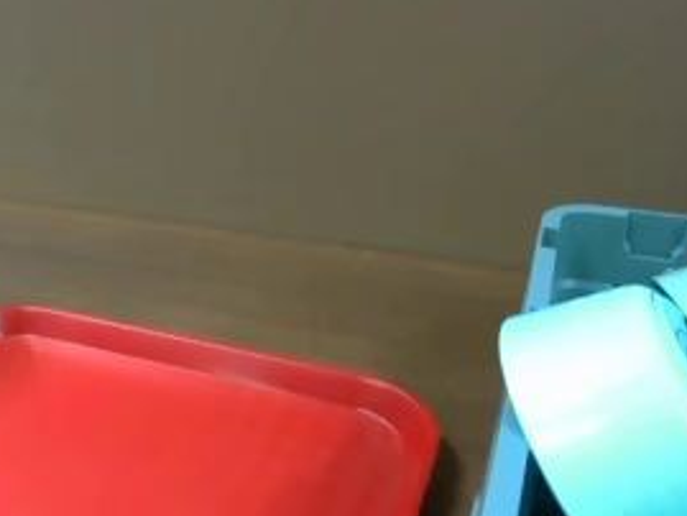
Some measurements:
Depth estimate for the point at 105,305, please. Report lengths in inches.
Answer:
21.6
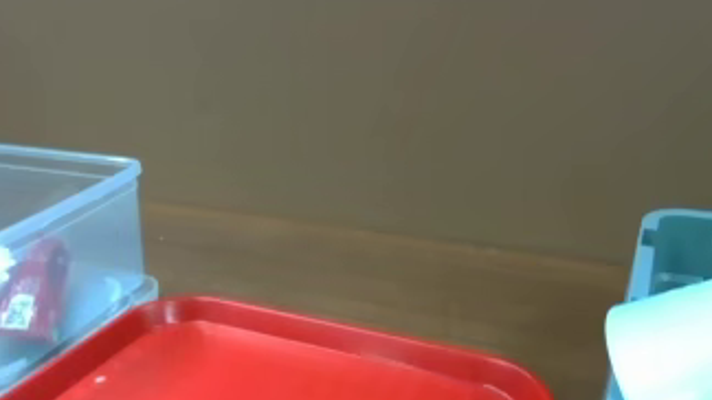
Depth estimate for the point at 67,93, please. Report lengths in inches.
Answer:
30.6
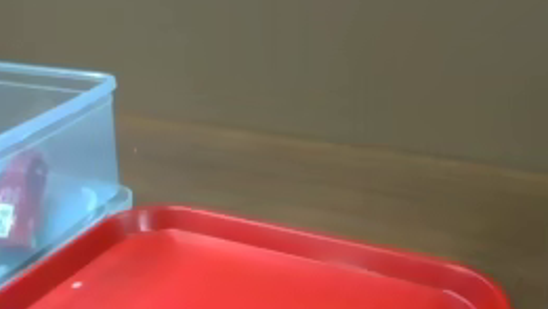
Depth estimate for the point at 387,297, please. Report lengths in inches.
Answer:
17.0
